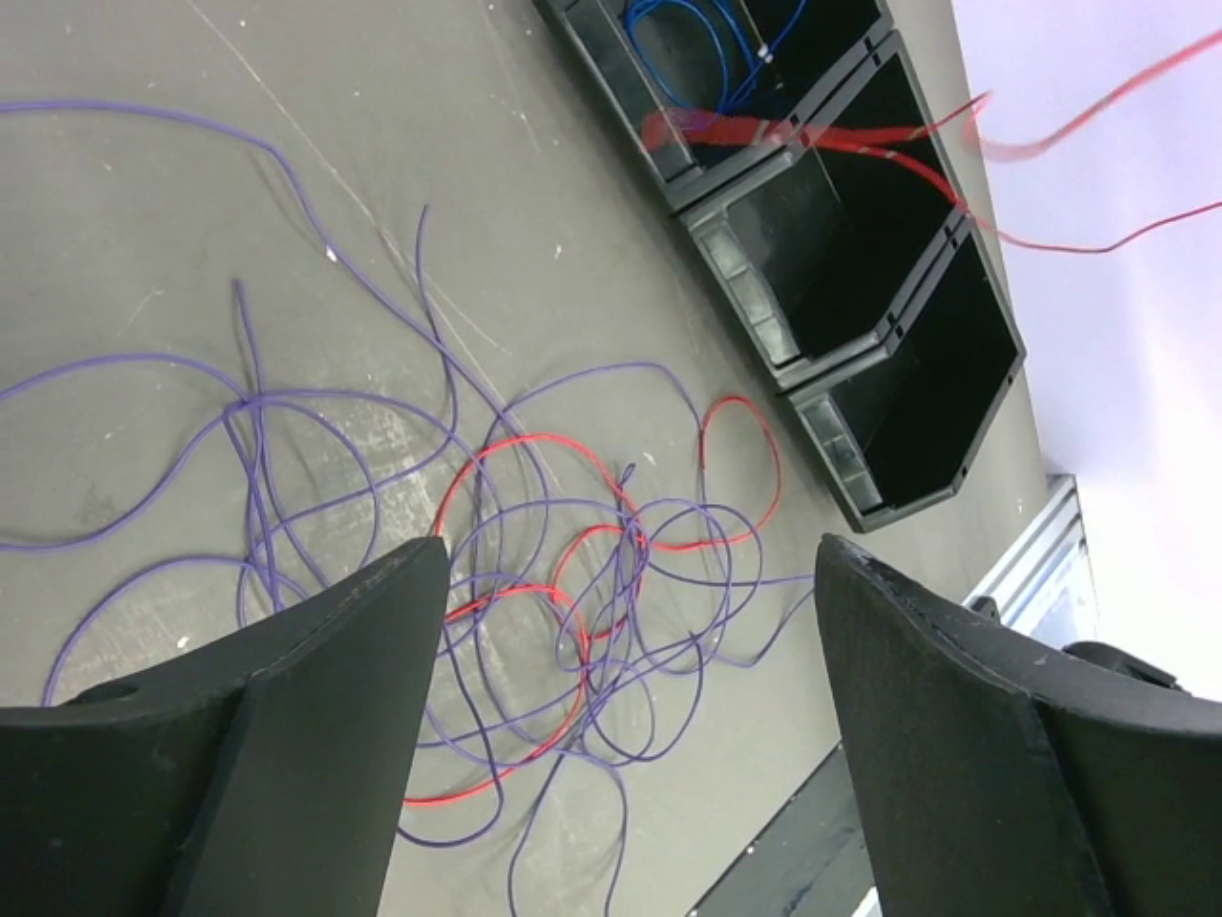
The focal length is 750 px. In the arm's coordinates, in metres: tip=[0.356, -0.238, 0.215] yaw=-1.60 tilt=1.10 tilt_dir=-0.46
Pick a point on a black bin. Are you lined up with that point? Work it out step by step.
Black bin: pixel (898, 425)
Spot straight below the gripper: (329, 534)
Offset right in the image ≈ 0.390 m
Offset up in the image ≈ 0.068 m
Image right, in the arm's axes = (cos(yaw), sin(yaw)) = (cos(-1.60), sin(-1.60)) = (-0.029, -1.000)
Image up, in the arm's axes = (-sin(yaw), cos(yaw)) = (1.000, -0.029)
Move = offset right × image right + offset up × image up = 0.390 × (-0.029, -1.000) + 0.068 × (1.000, -0.029) = (0.057, -0.392) m
New position = tip + move = (0.356, -0.238) + (0.057, -0.392) = (0.413, -0.630) m
Distance to move = √(0.057² + (-0.392)²) = 0.396 m
Lined up (within 0.02 m)? 0.396 ≥ 0.02, so no
